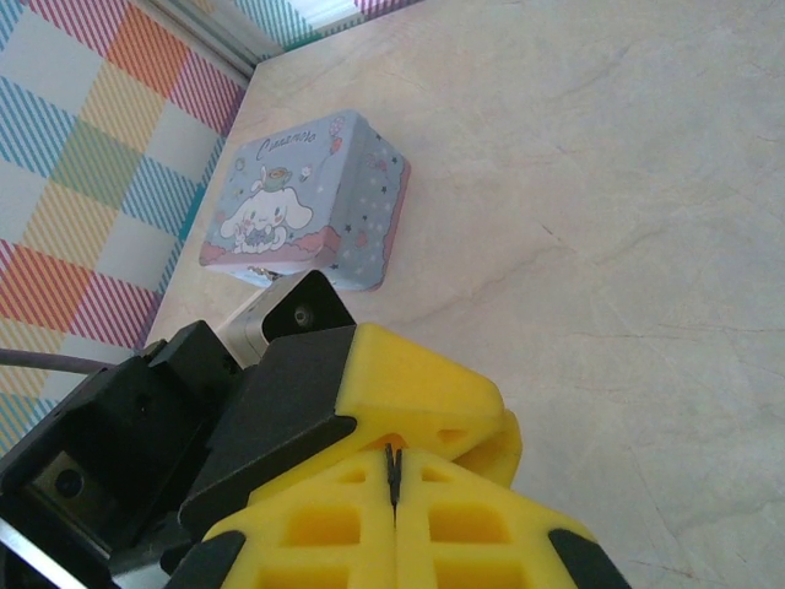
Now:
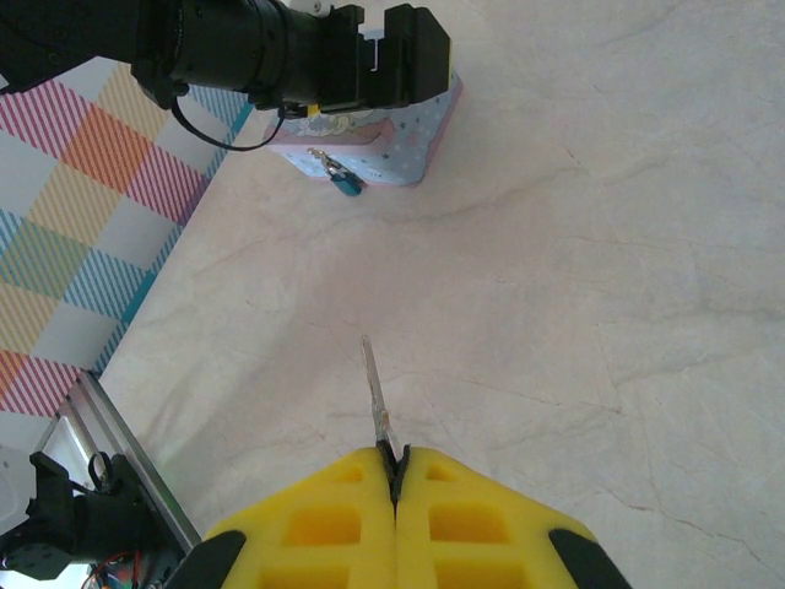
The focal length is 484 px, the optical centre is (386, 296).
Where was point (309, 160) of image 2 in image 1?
[254, 275]
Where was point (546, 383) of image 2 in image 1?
hidden
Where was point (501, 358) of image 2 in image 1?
hidden
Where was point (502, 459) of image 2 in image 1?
out of view
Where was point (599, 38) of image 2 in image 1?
[550, 93]
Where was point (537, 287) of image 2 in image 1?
[544, 403]
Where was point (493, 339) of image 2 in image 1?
hidden
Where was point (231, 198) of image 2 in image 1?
[184, 318]
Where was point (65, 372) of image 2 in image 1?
hidden
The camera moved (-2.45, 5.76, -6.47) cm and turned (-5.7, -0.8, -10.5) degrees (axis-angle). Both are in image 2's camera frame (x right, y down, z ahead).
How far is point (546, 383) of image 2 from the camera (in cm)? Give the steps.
In image 1: hidden, so can't triangulate
Depth ≈ 32.4 cm
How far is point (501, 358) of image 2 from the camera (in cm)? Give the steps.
In image 1: hidden, so can't triangulate
Depth ≈ 34.9 cm
